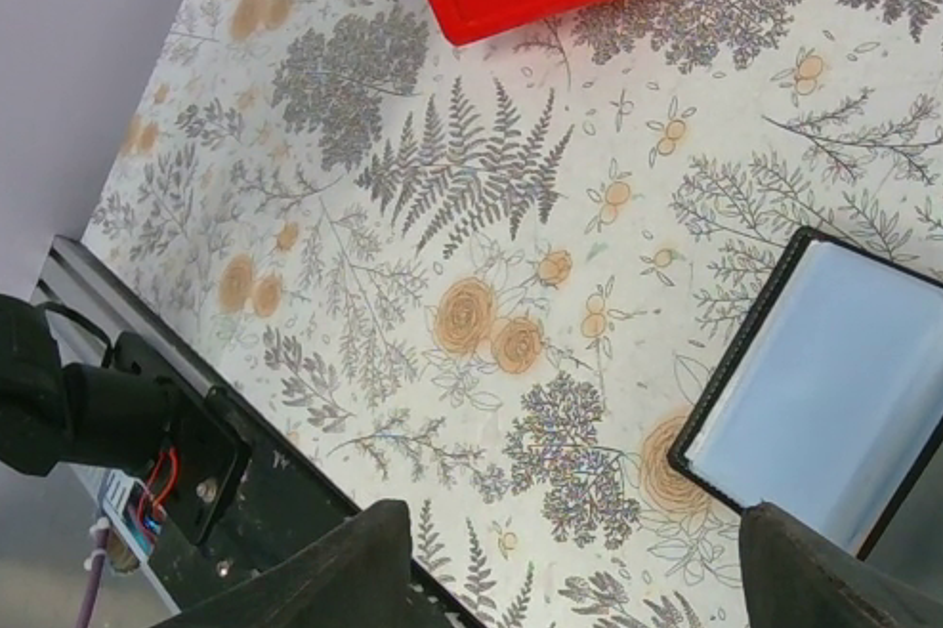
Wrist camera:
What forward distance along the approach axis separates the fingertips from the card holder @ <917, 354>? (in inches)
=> 4.2 inches.
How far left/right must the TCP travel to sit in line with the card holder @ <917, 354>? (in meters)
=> Right 0.111 meters.
